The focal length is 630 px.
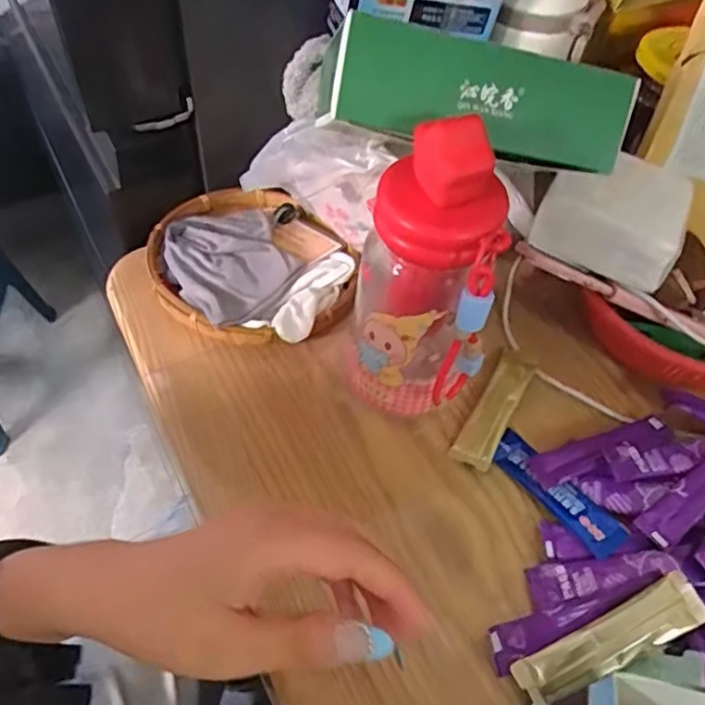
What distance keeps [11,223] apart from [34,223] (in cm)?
4.7

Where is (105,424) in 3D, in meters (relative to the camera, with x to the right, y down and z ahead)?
(-0.477, 0.138, 1.210)

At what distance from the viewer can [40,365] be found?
1.301m

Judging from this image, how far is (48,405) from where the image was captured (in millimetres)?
1245

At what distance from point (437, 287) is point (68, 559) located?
0.222 meters

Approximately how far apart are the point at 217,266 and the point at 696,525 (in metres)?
0.353

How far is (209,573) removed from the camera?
9.86 inches

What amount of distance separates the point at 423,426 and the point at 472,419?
0.033m

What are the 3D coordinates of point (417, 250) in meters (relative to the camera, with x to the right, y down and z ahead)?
(0.033, -0.052, 0.319)

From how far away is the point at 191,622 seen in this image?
0.813 feet

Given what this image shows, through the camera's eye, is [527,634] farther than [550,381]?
No

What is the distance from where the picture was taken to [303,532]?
0.807 ft

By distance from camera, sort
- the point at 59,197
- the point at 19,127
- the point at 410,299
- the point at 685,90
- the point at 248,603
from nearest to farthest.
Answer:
1. the point at 248,603
2. the point at 410,299
3. the point at 685,90
4. the point at 19,127
5. the point at 59,197

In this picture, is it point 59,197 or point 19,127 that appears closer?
point 19,127

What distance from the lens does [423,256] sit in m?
0.318

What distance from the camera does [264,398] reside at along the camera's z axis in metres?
0.457

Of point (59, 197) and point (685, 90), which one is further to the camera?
point (59, 197)

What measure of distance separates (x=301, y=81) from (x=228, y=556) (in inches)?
13.51

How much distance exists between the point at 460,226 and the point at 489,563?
0.659ft

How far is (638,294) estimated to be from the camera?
16.44 inches

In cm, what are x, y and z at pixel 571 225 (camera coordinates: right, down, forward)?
(14.1, -8.2, 40.4)

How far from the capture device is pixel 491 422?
1.363ft

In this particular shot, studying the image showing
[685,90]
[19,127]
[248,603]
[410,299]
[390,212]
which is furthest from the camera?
[19,127]
